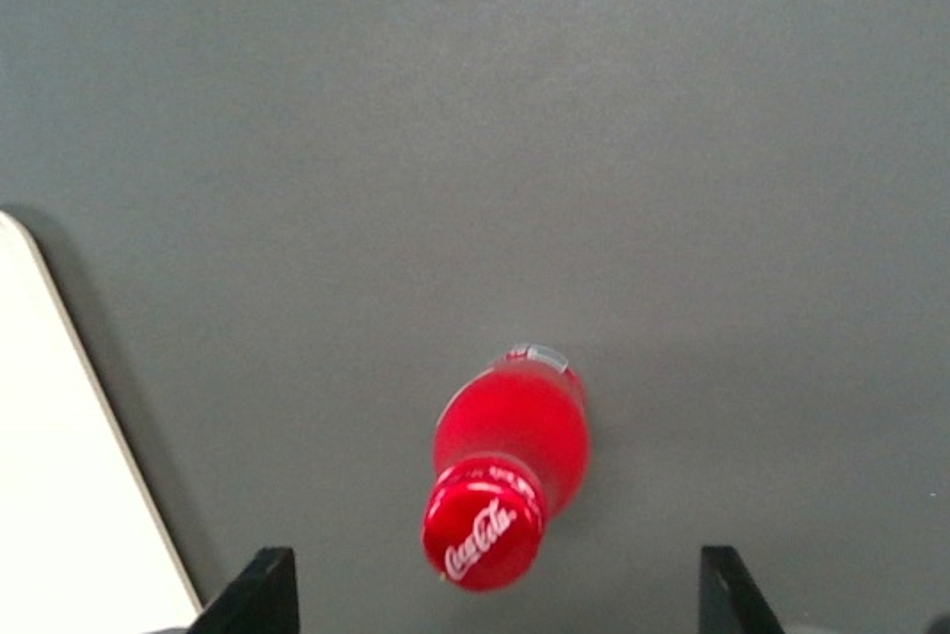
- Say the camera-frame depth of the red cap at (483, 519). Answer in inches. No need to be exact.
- about 6 in
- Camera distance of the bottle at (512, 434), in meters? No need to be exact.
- about 0.19 m
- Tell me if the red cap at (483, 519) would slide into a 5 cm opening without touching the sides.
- yes
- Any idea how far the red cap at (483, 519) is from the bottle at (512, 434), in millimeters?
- about 40 mm
